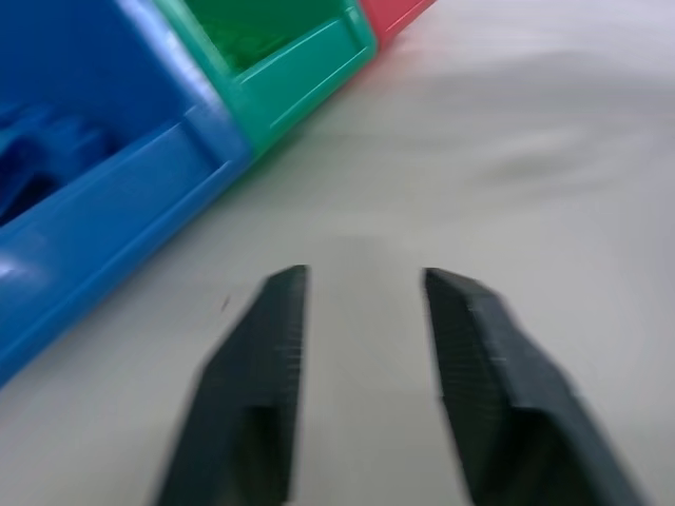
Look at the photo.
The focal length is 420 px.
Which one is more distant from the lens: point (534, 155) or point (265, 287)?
Point (534, 155)

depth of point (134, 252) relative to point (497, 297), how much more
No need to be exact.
43 mm

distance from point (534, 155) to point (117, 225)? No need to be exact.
198 mm

